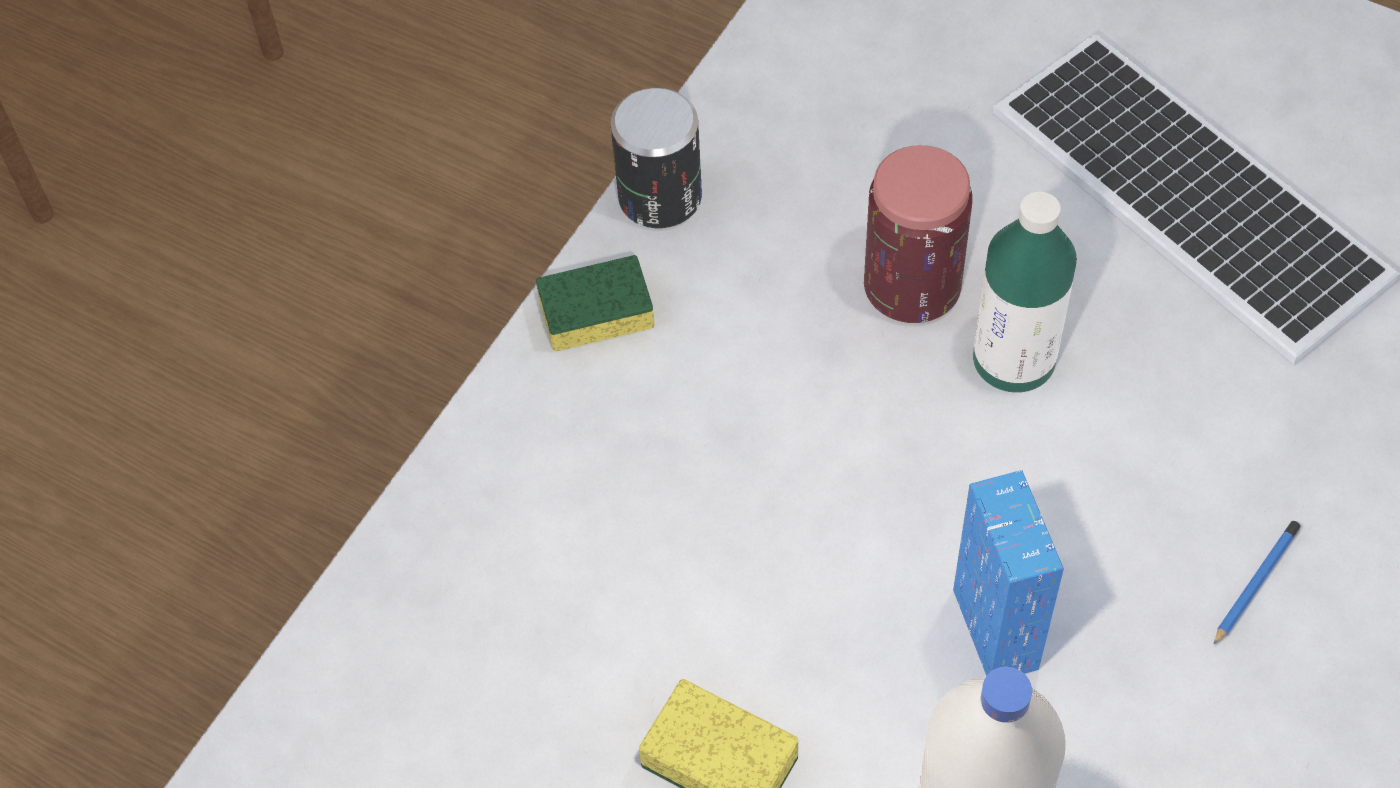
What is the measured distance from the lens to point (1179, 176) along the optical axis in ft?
6.076

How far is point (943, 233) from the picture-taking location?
169.1 centimetres

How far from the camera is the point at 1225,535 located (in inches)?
66.30

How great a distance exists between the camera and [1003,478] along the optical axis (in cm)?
152.2

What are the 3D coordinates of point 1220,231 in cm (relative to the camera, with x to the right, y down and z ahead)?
(44.7, -14.0, 182.3)

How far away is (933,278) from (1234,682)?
401mm

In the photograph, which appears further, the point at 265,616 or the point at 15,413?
the point at 15,413

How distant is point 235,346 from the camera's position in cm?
262.6

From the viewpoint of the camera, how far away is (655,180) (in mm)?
1797

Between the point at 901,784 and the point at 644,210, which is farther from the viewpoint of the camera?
the point at 644,210

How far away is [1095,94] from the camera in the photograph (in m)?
1.903

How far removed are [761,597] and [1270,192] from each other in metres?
0.584

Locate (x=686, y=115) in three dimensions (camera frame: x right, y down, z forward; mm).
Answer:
(-11, -235, 1786)

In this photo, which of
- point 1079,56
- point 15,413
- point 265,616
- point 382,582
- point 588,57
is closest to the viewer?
point 382,582

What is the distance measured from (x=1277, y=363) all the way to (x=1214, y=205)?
0.157 m

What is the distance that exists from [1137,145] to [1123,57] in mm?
104

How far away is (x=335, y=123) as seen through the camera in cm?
280.9
